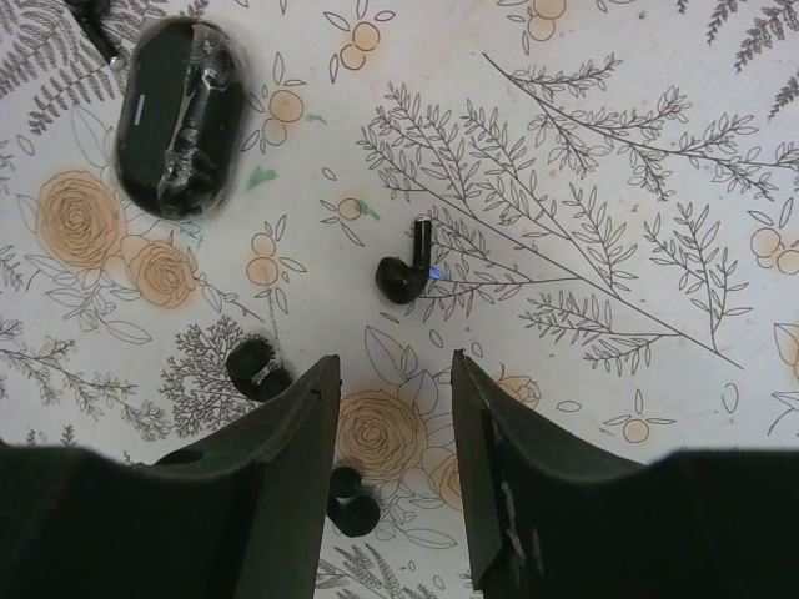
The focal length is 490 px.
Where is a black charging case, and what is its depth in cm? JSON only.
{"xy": [179, 131], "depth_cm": 15.8}
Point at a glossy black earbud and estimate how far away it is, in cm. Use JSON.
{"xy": [251, 358], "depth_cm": 18.3}
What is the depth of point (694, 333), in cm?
16.9
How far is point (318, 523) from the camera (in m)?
0.115
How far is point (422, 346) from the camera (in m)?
0.185
